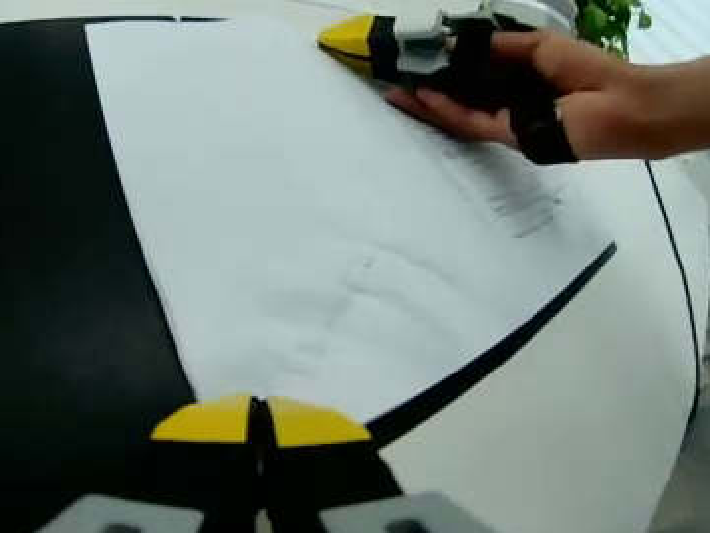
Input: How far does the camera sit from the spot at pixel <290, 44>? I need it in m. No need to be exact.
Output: 0.29
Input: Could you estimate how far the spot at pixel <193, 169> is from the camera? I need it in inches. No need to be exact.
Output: 7
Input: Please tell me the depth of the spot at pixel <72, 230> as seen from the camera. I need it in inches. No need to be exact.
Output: 5
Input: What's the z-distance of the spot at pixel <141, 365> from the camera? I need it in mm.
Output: 118
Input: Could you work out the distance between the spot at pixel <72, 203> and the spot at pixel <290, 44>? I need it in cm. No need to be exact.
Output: 22
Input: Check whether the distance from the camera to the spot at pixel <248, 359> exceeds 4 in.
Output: Yep.
